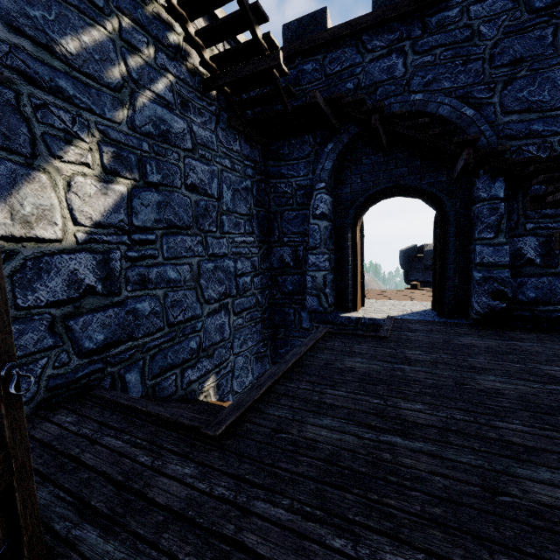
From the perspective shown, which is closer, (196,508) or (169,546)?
(169,546)

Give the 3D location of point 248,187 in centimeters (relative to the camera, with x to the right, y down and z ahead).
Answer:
(-70, -209, 633)

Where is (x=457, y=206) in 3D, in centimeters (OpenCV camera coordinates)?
(355, -148, 561)

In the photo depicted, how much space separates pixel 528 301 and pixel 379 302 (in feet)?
10.5

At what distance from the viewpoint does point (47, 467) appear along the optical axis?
2.08 metres

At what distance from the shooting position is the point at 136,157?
3.80 meters

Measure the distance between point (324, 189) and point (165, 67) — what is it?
356cm

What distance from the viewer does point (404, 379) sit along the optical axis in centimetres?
326

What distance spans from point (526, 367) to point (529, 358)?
345 millimetres

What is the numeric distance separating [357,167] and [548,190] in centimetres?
370

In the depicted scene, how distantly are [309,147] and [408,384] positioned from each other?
535 cm

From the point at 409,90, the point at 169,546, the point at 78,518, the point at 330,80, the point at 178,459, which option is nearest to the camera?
the point at 169,546

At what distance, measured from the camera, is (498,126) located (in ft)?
16.0

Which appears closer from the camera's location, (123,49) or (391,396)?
(391,396)

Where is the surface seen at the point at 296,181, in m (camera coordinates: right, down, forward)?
(0.38, -2.32, 6.61)

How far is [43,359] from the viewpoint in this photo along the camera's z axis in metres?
2.88

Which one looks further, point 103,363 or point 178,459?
point 103,363

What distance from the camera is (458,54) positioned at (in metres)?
5.01

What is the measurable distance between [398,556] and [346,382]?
6.02 feet

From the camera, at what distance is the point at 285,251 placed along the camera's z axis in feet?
22.7

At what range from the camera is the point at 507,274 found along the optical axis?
16.0ft

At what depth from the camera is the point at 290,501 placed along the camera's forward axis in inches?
68.6

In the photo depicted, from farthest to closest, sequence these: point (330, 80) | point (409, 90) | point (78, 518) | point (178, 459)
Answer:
point (330, 80)
point (409, 90)
point (178, 459)
point (78, 518)
